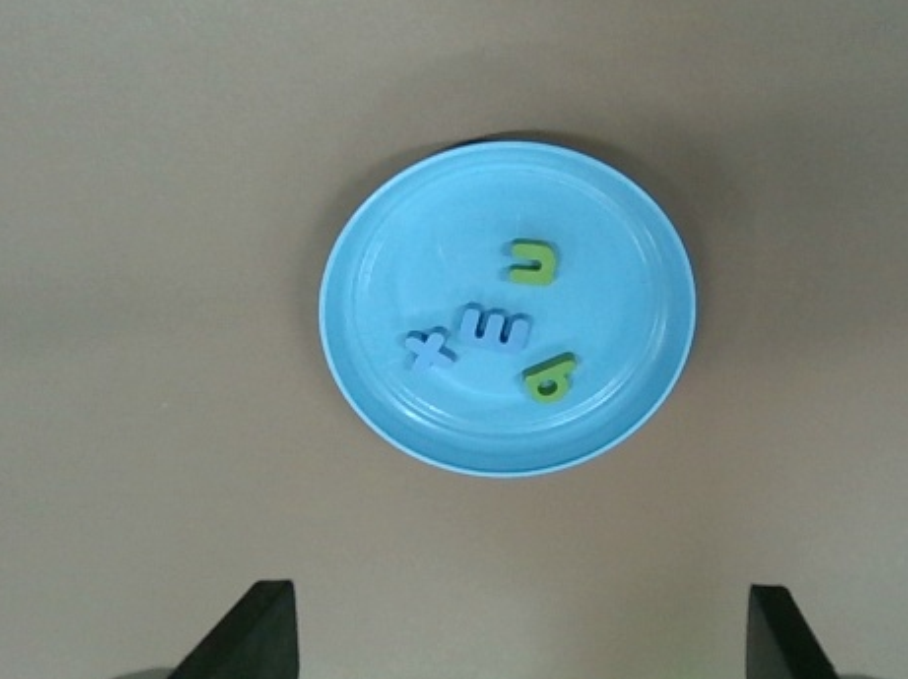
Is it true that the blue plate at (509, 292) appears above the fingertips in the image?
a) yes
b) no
a
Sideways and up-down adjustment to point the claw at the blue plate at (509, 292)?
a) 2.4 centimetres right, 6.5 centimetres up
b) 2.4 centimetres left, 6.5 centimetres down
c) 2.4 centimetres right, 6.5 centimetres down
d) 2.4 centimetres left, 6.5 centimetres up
d
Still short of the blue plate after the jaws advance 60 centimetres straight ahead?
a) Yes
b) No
b
